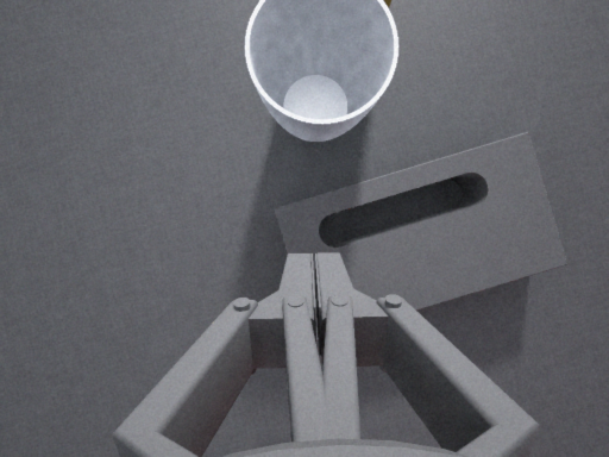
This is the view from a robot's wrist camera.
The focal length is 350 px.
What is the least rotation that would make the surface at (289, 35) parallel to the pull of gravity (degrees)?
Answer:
8
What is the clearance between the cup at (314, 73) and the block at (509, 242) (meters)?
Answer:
0.022
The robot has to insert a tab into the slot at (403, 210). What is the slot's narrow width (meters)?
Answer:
0.015
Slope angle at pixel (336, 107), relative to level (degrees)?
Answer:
0
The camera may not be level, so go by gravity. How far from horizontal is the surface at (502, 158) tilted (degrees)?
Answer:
0
